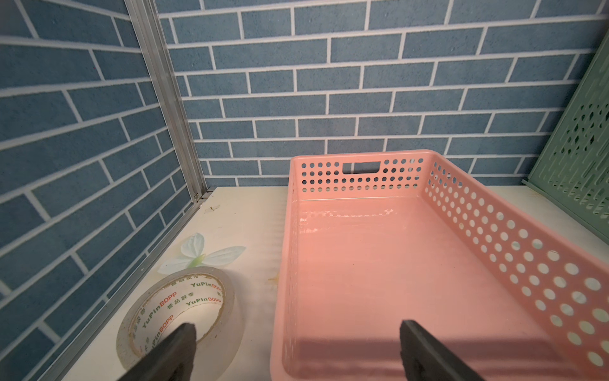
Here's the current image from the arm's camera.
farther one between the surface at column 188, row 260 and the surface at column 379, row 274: surface at column 188, row 260
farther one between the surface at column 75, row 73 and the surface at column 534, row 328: surface at column 75, row 73
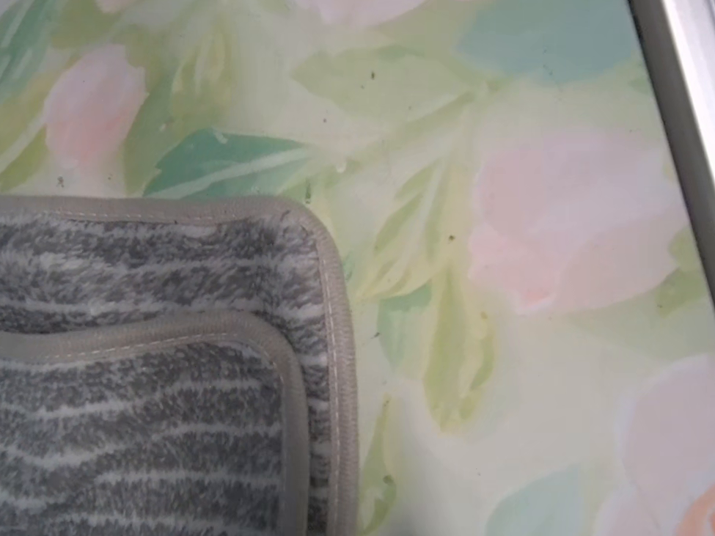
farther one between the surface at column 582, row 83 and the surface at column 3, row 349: surface at column 3, row 349
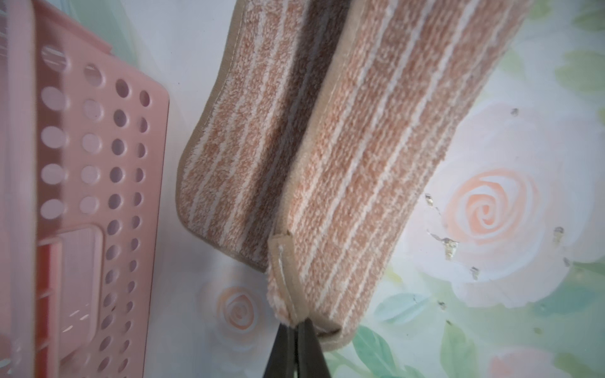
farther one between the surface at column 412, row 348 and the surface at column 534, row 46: surface at column 412, row 348
